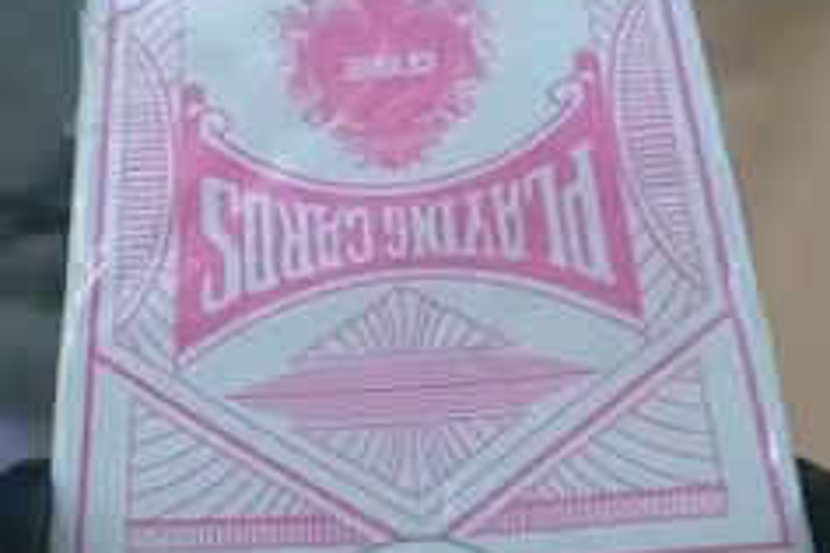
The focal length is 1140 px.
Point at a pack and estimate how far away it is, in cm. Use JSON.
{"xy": [411, 232], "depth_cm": 10.9}
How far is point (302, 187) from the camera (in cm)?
11.3
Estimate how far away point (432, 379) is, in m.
0.102
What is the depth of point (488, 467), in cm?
9.8
